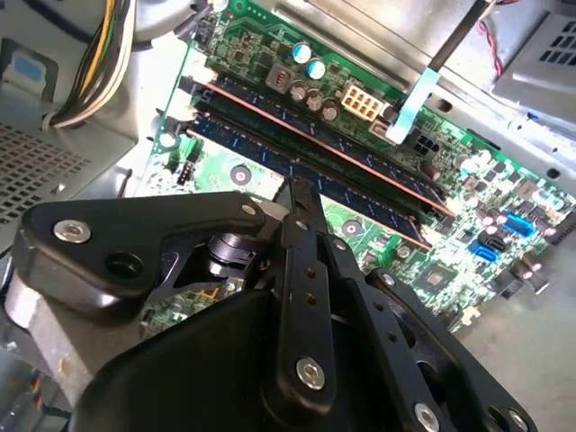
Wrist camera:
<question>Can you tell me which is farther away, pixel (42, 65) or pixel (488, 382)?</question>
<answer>pixel (42, 65)</answer>
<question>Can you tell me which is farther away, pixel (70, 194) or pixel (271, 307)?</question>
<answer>pixel (70, 194)</answer>
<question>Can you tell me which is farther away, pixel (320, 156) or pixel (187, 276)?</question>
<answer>pixel (320, 156)</answer>
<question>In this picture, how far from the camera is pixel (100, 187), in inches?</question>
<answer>6.7</answer>
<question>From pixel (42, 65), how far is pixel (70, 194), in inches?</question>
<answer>3.5</answer>
